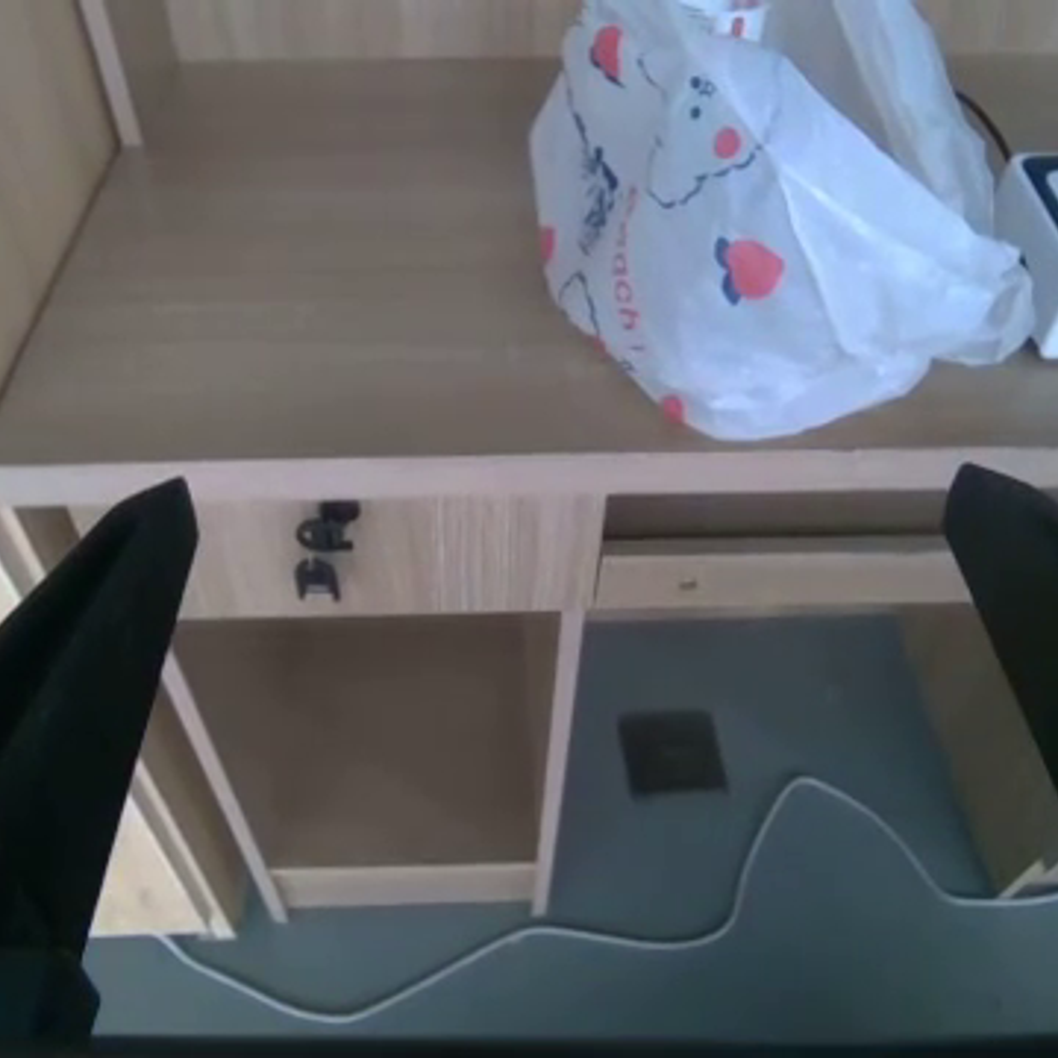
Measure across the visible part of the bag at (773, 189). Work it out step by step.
Physical span ≈ 22.6 cm
Edge pixels: (546, 266), (964, 126)
Apparent span = √((964 − 546)² + (266 − 126)²) = 441 px
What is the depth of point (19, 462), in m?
0.454
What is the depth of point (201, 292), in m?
0.540
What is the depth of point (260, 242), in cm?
57.2
